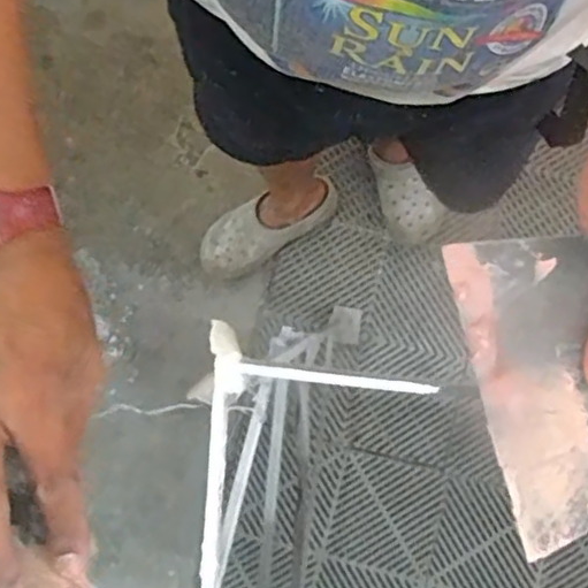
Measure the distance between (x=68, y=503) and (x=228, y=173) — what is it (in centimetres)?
111.4

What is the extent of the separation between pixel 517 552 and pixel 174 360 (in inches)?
27.61

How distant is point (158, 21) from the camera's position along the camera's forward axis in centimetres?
140.0

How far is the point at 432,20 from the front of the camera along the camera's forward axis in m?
0.353

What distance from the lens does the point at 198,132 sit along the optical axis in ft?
4.726

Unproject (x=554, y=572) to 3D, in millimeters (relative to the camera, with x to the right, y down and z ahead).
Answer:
(465, 493, 1282)

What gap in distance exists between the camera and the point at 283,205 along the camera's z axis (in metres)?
1.249

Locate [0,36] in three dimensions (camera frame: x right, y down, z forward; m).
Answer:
(-0.138, -0.124, 0.356)

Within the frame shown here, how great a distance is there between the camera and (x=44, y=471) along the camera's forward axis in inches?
14.37

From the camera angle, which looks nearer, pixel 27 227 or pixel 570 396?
pixel 570 396

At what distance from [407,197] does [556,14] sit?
938mm

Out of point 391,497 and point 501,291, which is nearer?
point 501,291

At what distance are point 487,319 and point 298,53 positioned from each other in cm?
20.2

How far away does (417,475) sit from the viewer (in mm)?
1341

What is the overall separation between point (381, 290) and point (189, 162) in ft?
1.481

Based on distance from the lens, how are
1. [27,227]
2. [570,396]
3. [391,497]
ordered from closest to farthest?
[570,396] < [27,227] < [391,497]

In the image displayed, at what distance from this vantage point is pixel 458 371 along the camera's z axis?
4.341ft

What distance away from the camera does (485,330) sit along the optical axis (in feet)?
1.079

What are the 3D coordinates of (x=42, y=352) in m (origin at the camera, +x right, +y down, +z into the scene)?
(-0.120, 0.027, 0.370)

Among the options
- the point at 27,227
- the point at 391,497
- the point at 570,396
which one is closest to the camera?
the point at 570,396

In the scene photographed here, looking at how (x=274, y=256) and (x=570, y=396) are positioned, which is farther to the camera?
(x=274, y=256)

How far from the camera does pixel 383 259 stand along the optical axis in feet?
4.470

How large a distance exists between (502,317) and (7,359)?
23.3 centimetres
